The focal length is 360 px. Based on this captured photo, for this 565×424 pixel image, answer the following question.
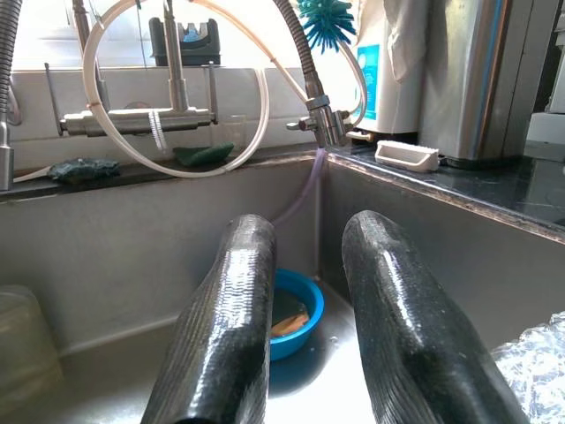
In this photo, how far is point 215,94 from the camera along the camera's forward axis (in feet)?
1.521

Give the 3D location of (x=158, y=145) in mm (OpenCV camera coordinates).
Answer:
(-148, -77, 407)

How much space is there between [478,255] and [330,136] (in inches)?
7.05

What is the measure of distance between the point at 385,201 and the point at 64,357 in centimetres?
44.7

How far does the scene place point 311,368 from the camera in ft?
1.384

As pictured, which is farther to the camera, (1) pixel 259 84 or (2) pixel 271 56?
(1) pixel 259 84

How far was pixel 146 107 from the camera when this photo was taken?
0.461 m

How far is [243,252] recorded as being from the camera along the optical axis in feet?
0.244

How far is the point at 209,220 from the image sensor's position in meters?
0.486

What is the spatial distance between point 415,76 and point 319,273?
0.326m

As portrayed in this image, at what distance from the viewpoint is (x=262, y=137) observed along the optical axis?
0.502 meters

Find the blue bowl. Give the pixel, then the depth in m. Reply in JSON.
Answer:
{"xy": [296, 305], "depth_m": 0.499}

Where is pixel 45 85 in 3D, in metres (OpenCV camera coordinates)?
(-0.276, -0.144, 0.399)

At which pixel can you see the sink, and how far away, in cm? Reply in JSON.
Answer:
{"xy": [107, 248], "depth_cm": 43.4}

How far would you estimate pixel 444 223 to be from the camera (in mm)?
344

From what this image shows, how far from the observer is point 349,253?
9.7 cm

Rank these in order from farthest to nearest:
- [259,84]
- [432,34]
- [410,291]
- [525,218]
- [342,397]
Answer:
[259,84]
[432,34]
[342,397]
[525,218]
[410,291]

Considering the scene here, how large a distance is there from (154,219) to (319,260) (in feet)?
0.870

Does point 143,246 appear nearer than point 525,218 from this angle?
No
